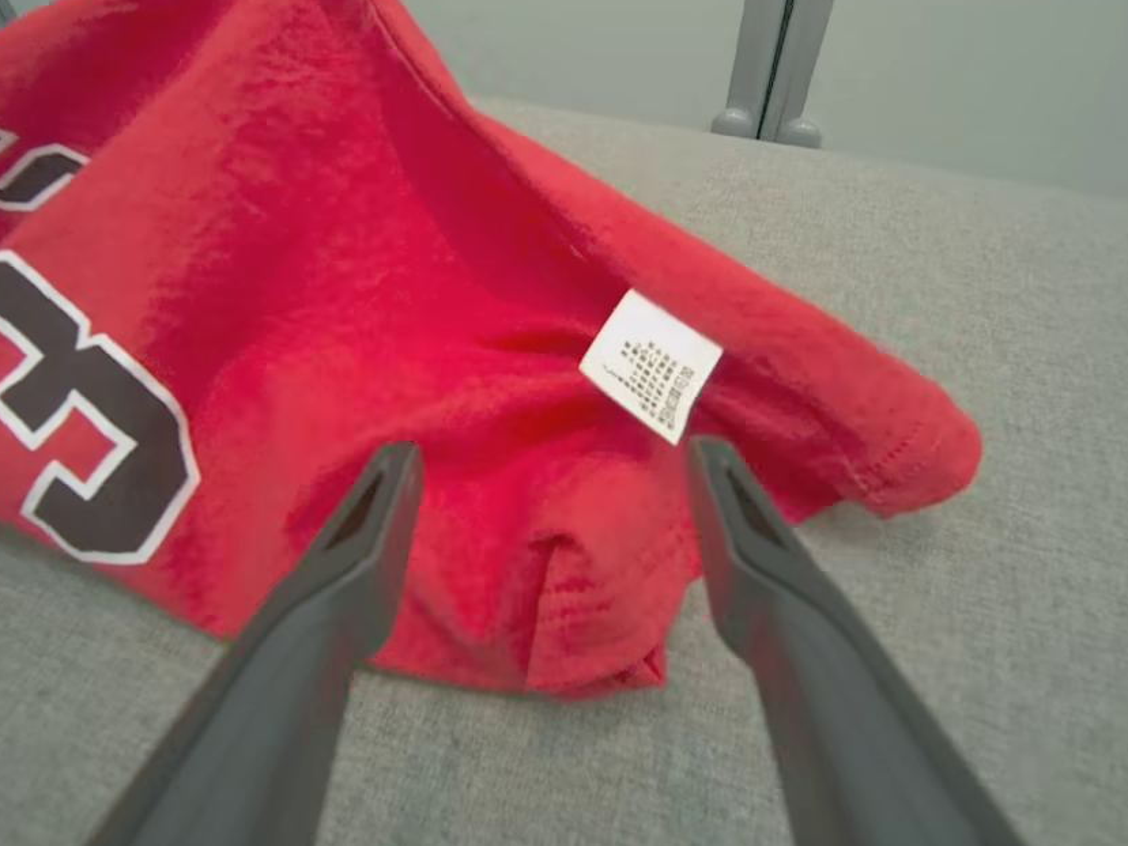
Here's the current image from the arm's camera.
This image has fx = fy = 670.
### Please work out how wide the small white care label @ x=652, y=358 is. Tell me briefly.
The breadth of the small white care label @ x=652, y=358 is about 2.6 cm.

